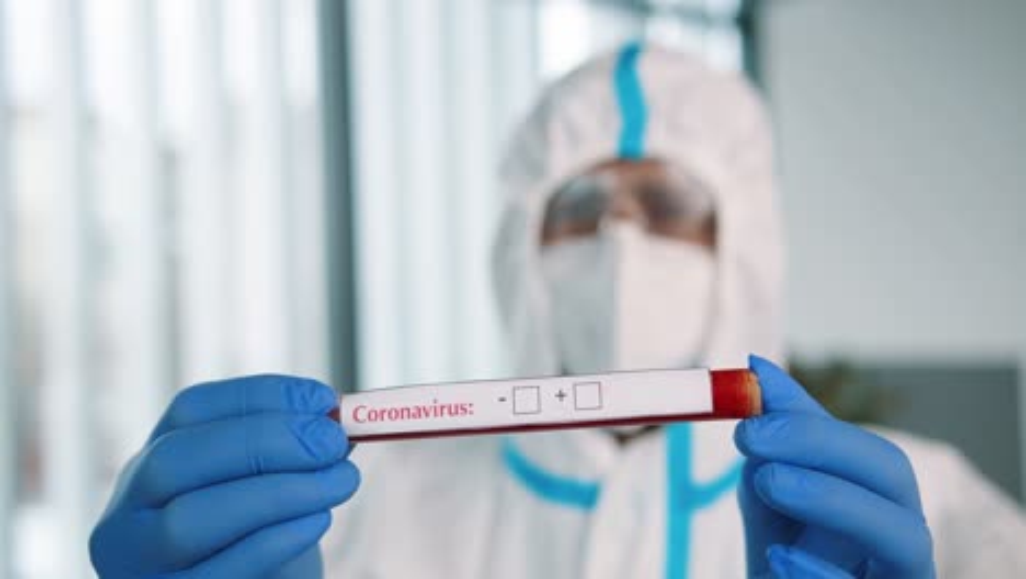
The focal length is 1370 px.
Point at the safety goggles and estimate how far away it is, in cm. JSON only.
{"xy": [632, 202], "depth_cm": 114.8}
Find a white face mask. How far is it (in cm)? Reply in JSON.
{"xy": [628, 301], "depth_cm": 111.6}
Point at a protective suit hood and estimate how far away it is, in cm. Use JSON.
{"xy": [665, 132], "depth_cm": 115.2}
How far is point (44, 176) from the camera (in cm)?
145.3
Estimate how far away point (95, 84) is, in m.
1.51
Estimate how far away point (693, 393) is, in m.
0.84
